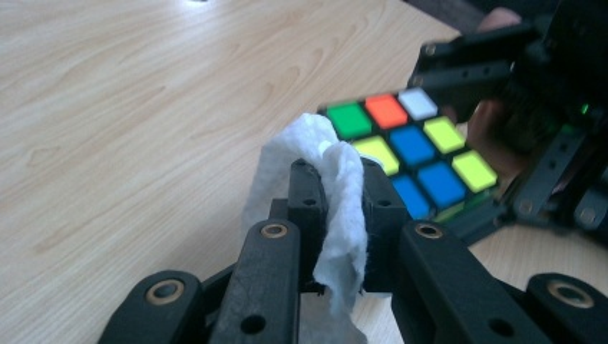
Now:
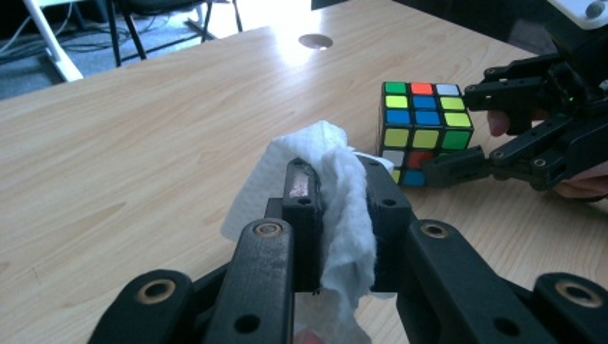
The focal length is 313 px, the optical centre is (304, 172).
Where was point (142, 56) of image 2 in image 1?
out of view
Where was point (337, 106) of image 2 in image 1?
[219, 78]
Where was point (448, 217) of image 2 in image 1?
hidden
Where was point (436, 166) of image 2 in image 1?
moved
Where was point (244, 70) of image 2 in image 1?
[98, 29]
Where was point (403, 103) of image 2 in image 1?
moved
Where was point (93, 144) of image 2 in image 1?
out of view
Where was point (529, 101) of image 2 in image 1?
moved
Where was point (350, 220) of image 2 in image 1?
moved
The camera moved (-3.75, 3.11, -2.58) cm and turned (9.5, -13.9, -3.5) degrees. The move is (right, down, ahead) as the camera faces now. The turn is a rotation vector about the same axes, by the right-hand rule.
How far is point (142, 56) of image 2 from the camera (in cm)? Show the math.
Match in image 1: out of view, so can't triangulate
Depth ≈ 103.4 cm
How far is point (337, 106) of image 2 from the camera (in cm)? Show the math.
Match in image 1: (219, 78)
Lens distortion: small
Corrected for the turn = (219, 78) rotated by (-9.5, 13.9, 3.5) degrees = (303, 132)
Shift in x = 303 − 337 = -34 px
Pixels from centre = 303 − 304 = -1 px
Depth = (focal length × move right − pixels from centre × move ahead) ÷ shift = (313 × (-3.75) − (-1) × (-2.58)) ÷ (-34) = (-1173.75 − 2.58) ÷ (-34) = -1176.33 ÷ (-34) = 34.6 cm
